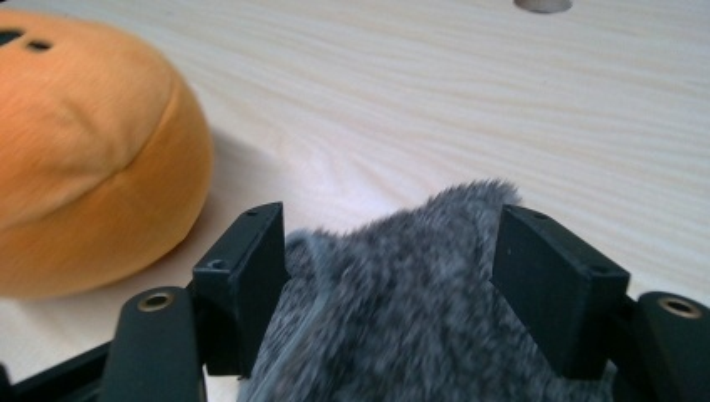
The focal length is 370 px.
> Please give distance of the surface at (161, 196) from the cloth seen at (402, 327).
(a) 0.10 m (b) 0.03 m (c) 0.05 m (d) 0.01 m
a
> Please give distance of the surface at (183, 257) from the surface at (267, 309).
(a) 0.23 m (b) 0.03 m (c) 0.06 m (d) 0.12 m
d
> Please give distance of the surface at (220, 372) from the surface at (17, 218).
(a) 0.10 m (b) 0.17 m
a
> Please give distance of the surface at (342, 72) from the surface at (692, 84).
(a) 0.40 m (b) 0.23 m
b
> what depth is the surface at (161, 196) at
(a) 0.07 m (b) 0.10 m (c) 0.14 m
c
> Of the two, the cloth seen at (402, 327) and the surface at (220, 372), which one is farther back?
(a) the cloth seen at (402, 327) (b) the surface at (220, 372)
a
